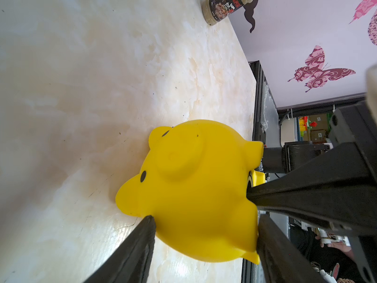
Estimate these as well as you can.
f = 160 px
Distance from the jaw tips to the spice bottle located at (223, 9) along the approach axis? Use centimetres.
27.0 centimetres
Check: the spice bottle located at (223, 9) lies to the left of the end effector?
No
